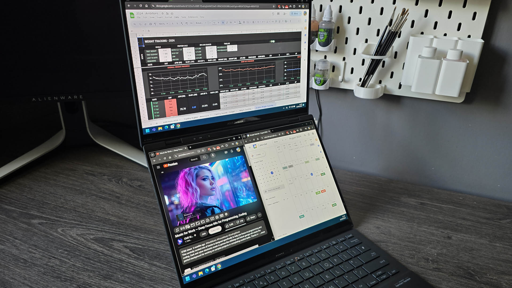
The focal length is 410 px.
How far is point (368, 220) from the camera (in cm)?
76.3
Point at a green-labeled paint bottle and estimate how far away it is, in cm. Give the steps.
Pixel: (326, 28)
Edges: (323, 46), (329, 5)
Size in the image = √((329 − 323)² + (46 − 5)²) = 41 px
Real size ≈ 8.7 cm
Depth = focal length × real size / size in the image = 410 × 8.7 / 41 = 87.0 cm
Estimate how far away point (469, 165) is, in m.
0.851
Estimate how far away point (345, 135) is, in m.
0.948
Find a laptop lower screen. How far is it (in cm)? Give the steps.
Pixel: (244, 196)
Edges: (166, 218), (329, 170)
Size in the image = √((329 − 166)² + (218 − 170)²) = 170 px
Real size ≈ 27.9 cm
Depth = focal length × real size / size in the image = 410 × 27.9 / 170 = 67.3 cm
